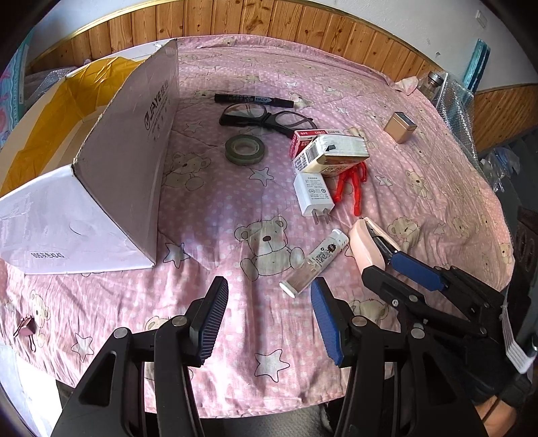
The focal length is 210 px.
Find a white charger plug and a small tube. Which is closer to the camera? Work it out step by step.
White charger plug: pixel (313, 195), depth ~ 19.6 cm
Small tube: pixel (318, 261), depth ~ 17.6 cm
Comparison: 17.6 < 19.6
Answer: small tube
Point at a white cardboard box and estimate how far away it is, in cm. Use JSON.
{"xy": [128, 161], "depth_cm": 10.9}
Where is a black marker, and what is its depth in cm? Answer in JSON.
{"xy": [254, 99], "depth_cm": 29.5}
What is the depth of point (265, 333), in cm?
14.6
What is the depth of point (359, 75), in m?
0.536
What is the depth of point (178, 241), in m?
0.171
